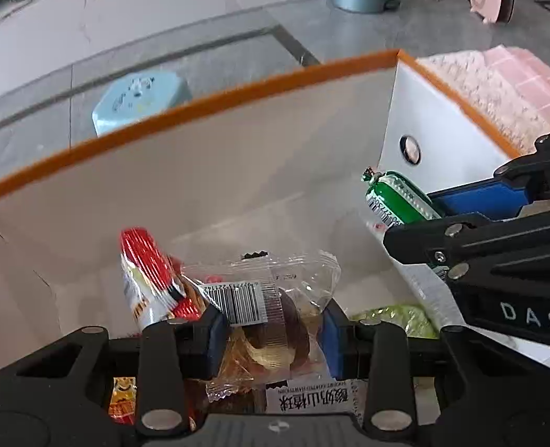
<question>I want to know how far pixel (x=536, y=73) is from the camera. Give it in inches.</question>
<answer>15.8 inches.</answer>
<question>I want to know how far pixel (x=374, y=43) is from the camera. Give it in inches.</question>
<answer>46.8 inches.</answer>
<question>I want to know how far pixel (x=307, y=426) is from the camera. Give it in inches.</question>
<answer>2.4 inches.</answer>
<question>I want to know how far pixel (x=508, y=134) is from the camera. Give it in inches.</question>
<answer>13.2 inches.</answer>
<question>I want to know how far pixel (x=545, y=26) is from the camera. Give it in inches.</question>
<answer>52.5 inches.</answer>
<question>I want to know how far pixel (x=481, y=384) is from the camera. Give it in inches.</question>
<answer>2.6 inches.</answer>
